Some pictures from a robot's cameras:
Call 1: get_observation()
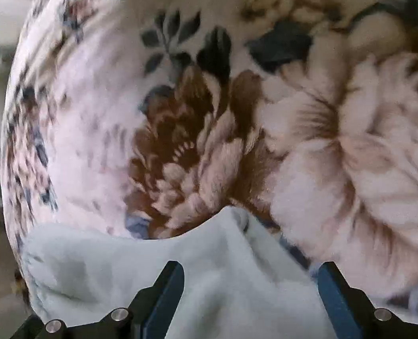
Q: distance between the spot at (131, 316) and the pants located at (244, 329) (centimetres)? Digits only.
7.8

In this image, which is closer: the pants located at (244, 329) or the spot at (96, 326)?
spot at (96, 326)

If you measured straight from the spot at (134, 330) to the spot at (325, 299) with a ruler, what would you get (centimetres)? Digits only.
7.8

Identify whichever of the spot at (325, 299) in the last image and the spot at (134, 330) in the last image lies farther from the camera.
spot at (325, 299) in the last image

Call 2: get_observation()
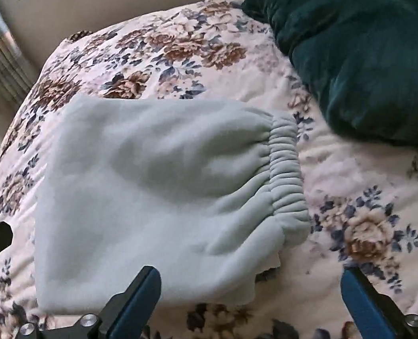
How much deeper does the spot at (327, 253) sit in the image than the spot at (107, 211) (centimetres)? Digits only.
14.9

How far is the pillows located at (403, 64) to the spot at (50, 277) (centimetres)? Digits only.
71.5

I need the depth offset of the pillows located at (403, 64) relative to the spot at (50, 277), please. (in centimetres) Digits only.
16.9

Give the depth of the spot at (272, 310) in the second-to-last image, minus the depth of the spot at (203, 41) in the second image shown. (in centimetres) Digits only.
-73.6

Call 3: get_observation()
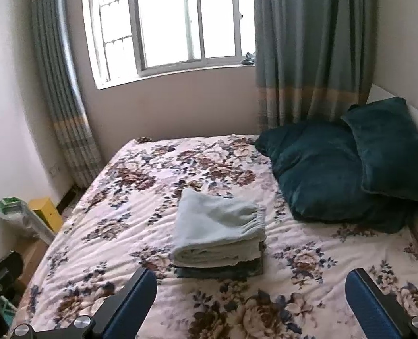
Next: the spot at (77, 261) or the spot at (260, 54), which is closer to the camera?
spot at (77, 261)

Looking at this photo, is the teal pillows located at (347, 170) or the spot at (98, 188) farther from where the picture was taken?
spot at (98, 188)

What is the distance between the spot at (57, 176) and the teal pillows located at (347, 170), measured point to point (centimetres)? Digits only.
290.1

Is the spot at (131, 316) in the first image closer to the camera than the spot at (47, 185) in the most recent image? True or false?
true

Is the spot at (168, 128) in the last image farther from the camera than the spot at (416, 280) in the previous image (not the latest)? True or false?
true

